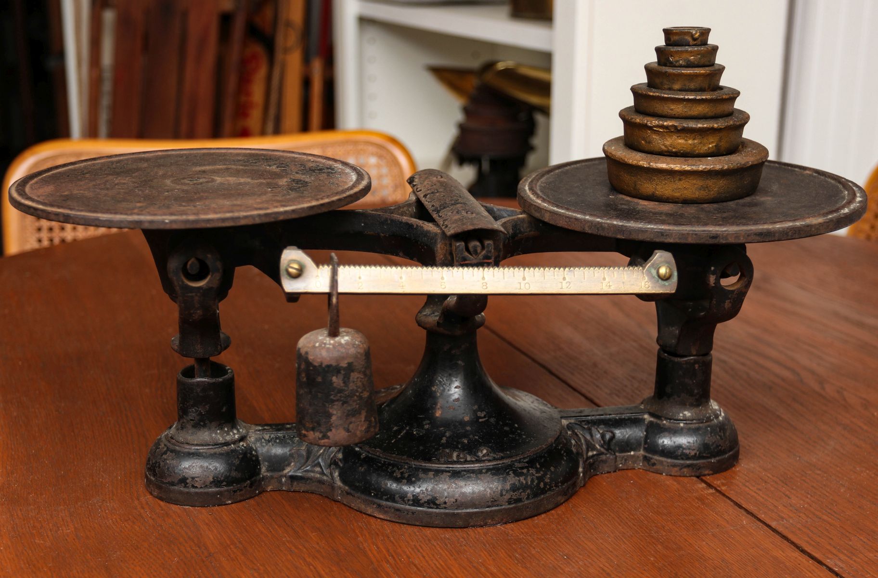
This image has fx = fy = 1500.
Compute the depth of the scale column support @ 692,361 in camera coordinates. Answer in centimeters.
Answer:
94.8 cm
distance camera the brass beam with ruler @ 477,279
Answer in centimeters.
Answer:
84.0 cm
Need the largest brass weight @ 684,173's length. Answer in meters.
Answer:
0.091 m
